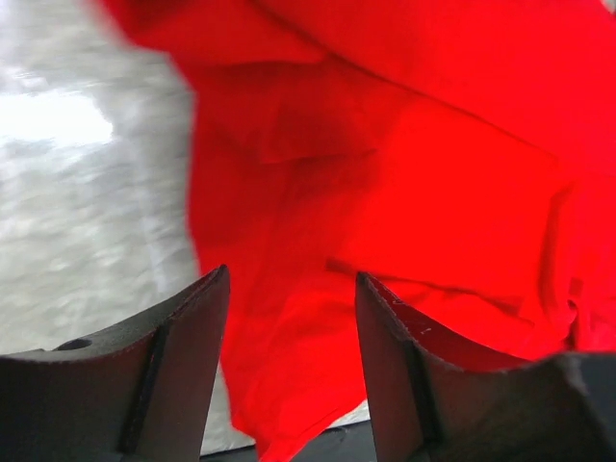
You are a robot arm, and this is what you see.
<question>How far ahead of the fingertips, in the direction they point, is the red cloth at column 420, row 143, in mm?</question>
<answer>78 mm</answer>
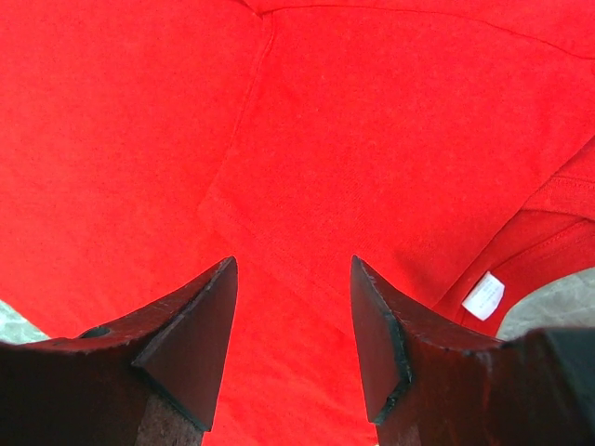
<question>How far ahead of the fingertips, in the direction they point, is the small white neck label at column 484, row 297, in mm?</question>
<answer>25 mm</answer>
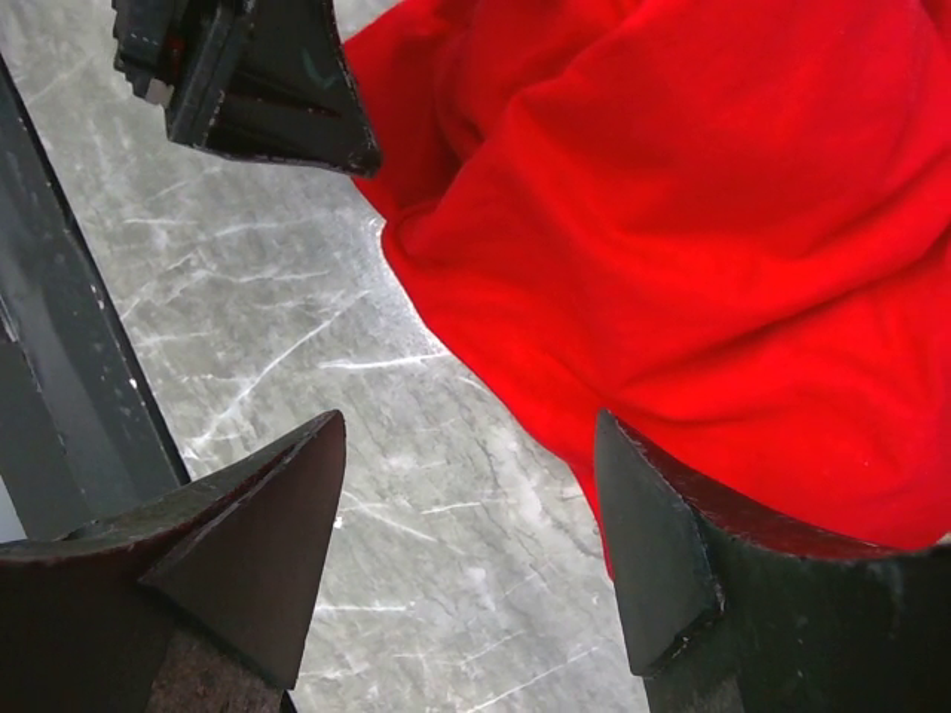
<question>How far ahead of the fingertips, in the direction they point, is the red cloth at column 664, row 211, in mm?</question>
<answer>79 mm</answer>
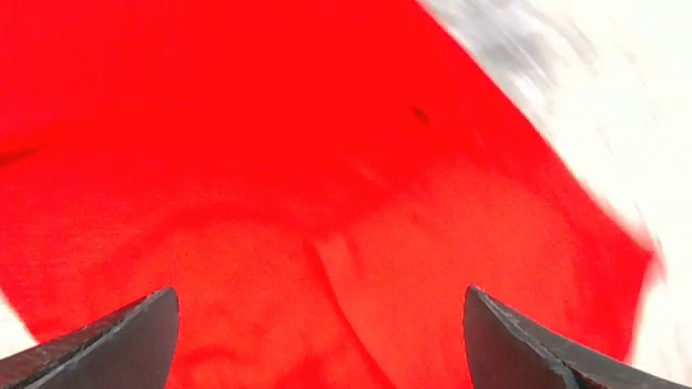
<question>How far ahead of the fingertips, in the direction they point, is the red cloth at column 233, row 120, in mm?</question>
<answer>210 mm</answer>
